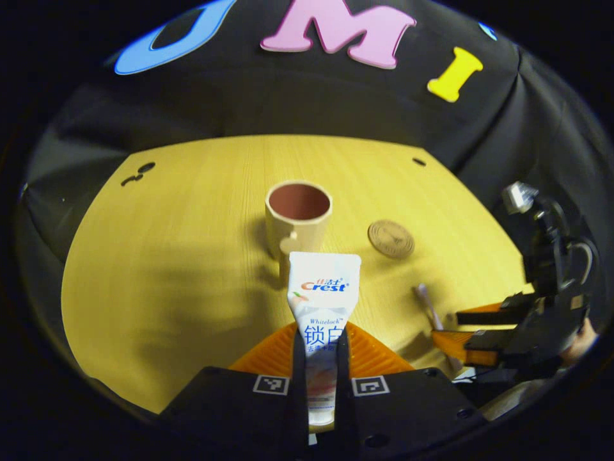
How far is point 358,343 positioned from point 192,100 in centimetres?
59.9

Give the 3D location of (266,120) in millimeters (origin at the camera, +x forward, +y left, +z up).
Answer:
(475, 116, 339)

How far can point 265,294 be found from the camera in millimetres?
226

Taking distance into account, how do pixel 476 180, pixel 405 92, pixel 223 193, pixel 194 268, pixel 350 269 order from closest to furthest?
1. pixel 350 269
2. pixel 194 268
3. pixel 223 193
4. pixel 405 92
5. pixel 476 180

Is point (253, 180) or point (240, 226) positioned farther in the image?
point (253, 180)

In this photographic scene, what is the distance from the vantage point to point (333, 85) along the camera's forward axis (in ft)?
1.29

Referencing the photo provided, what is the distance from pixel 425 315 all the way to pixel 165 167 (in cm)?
58.0

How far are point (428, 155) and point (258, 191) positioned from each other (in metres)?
0.67

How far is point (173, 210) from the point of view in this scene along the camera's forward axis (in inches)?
11.02

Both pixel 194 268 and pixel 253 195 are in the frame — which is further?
pixel 253 195

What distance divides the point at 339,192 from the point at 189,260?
0.928 feet

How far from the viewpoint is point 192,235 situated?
25.9 cm

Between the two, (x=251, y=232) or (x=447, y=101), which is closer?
(x=251, y=232)

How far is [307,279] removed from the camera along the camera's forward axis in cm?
13.0

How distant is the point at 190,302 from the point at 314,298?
0.17 metres

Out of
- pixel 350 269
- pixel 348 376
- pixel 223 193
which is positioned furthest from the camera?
pixel 223 193

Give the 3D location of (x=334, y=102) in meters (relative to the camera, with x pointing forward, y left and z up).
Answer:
(0.443, -0.064, 0.389)

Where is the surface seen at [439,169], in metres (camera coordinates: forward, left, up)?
(0.577, -0.457, 0.245)

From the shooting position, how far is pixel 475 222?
40.0 centimetres

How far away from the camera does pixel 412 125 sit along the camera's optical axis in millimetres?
536

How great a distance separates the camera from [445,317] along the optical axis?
221 mm

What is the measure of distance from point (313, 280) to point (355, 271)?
0.03m

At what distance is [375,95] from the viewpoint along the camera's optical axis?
424 millimetres
